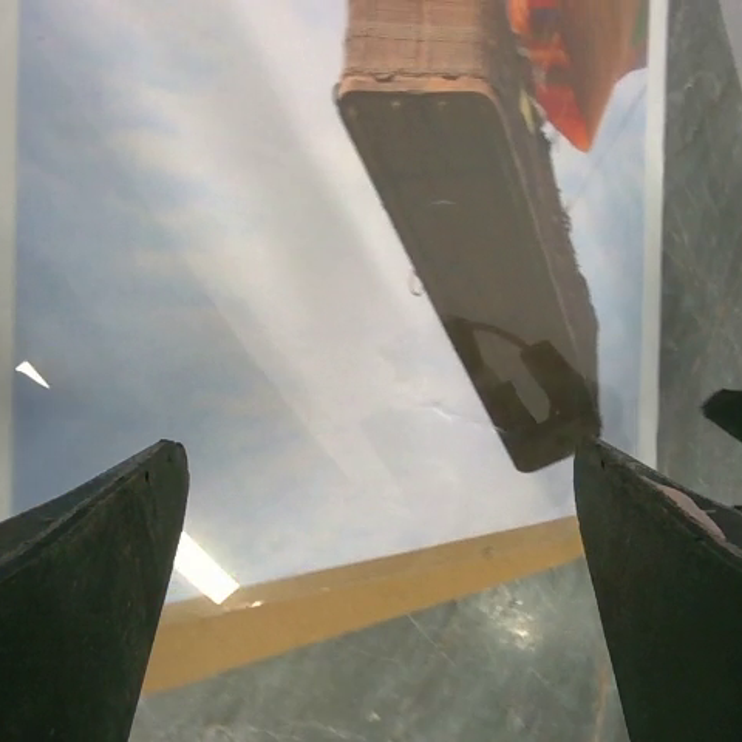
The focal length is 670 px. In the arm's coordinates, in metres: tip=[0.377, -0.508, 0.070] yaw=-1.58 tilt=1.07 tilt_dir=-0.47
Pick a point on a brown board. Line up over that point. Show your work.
Brown board: pixel (441, 124)
Spot straight below the gripper: (261, 441)
Offset right in the image ≈ 0.069 m
Offset up in the image ≈ 0.108 m
Image right, in the arm's axes = (cos(yaw), sin(yaw)) = (cos(-1.58), sin(-1.58)) = (-0.009, -1.000)
Image up, in the arm's axes = (-sin(yaw), cos(yaw)) = (1.000, -0.009)
Move = offset right × image right + offset up × image up = 0.069 × (-0.009, -1.000) + 0.108 × (1.000, -0.009) = (0.107, -0.070) m
Goal = tip + move = (0.377, -0.508) + (0.107, -0.070) = (0.484, -0.578) m
Length of the move = √(0.107² + (-0.070)²) = 0.128 m
Lined up before the move (within 0.02 m)? 0.128 ≥ 0.02, so no
